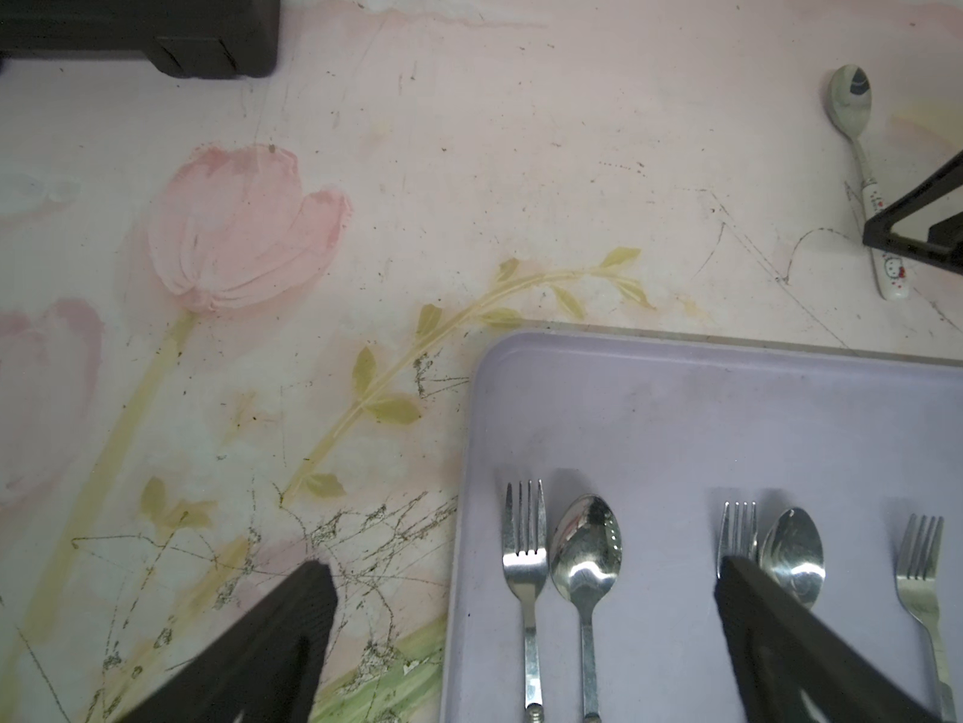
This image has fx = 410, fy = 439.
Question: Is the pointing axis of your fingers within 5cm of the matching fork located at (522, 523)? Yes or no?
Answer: no

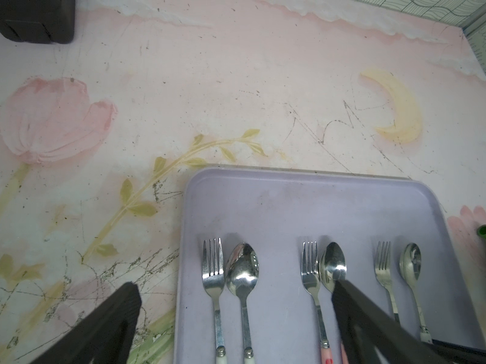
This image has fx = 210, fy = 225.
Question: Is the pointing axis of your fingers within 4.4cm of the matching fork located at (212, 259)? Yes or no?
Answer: no

